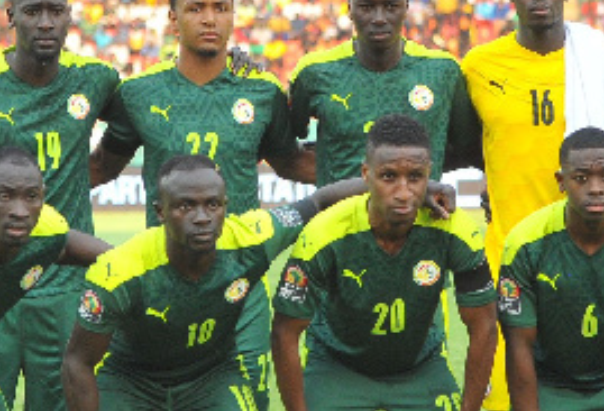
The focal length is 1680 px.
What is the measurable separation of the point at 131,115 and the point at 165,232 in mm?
1109

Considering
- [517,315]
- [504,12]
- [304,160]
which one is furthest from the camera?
[504,12]

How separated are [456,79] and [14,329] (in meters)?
2.20

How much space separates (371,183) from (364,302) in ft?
1.60

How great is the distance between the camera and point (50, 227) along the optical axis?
21.4ft

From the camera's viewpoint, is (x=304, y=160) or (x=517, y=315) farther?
(x=304, y=160)

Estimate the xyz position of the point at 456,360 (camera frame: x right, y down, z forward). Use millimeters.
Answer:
(1310, 1312, 14190)

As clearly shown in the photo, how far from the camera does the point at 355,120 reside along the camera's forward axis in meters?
7.25

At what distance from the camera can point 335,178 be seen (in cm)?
733

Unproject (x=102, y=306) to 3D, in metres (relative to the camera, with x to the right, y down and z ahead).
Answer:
(-0.74, 0.38, 6.30)

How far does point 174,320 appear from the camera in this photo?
643 centimetres

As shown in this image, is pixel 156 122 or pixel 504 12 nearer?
pixel 156 122

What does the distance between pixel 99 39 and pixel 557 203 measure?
1276 inches

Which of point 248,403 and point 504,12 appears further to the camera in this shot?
point 504,12

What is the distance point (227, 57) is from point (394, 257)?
149cm

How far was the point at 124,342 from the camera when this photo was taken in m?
6.62

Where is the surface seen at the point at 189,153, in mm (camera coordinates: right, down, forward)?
(-465, -214, 7070)

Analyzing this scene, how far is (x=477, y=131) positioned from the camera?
7.60m

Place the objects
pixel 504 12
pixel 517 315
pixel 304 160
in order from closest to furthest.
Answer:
pixel 517 315
pixel 304 160
pixel 504 12

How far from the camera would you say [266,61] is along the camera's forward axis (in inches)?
1435

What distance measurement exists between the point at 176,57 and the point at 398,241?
1.59 metres

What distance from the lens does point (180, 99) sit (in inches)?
289

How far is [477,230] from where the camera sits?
6608mm
